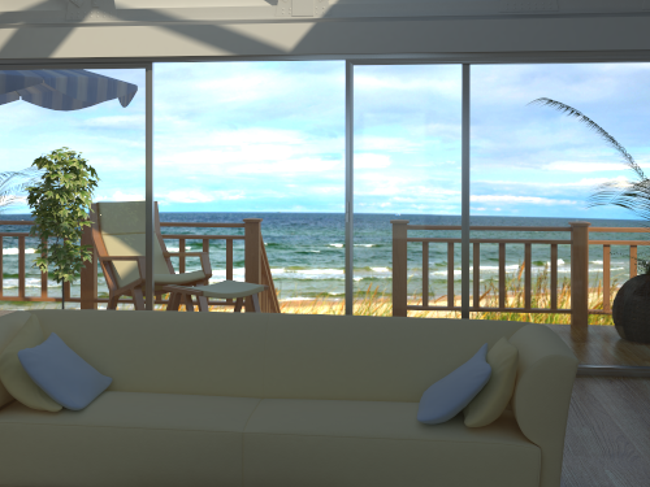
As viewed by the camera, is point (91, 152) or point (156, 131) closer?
point (91, 152)

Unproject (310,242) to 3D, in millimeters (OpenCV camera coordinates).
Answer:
(-187, -20, 14101)

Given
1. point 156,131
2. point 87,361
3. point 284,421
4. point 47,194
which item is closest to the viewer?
point 284,421

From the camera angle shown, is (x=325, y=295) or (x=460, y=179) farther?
(x=325, y=295)

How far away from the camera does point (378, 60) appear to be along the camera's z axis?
7.32m

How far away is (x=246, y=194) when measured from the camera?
14024 mm

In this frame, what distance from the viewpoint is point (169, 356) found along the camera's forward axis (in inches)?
199

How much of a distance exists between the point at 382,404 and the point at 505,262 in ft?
9.24

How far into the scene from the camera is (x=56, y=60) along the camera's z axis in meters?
7.45

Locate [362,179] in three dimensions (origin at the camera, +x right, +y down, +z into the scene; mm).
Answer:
(234, -409, 7407)

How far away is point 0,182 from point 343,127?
6.86 meters

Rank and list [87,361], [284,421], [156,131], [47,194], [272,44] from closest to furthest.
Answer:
[284,421]
[87,361]
[47,194]
[272,44]
[156,131]

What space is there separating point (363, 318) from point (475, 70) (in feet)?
8.86

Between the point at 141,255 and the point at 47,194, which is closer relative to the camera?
the point at 47,194

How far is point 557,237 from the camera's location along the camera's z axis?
735 centimetres

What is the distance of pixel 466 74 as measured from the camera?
7.31 meters

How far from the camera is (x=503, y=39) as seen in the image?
7.21m

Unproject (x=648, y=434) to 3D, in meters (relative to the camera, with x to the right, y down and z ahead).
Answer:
(1.56, 0.92, 5.89)

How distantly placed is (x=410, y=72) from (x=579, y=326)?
190 cm

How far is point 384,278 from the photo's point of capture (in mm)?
7449

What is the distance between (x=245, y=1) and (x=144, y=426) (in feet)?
12.3

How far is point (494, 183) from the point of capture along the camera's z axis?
24.1ft

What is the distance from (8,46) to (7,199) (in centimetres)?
104
